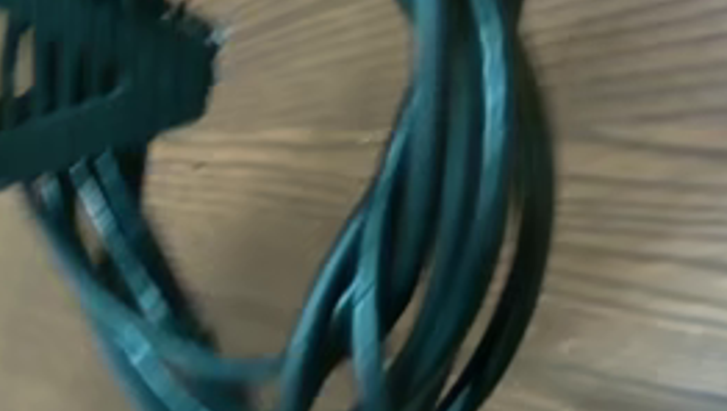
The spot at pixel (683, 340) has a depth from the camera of two hundred fifty-seven millimetres.
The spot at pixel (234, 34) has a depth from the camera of four hundred thirty-one millimetres.
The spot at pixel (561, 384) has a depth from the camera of two hundred seventy-four millimetres.
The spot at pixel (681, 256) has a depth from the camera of two hundred sixty-four millimetres.
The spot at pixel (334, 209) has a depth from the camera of three hundred fifty-four millimetres.
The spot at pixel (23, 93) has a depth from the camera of one hundred fifty-one millimetres.
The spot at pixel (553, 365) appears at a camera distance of two hundred seventy-seven millimetres.
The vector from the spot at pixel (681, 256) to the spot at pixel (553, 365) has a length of forty-seven millimetres.
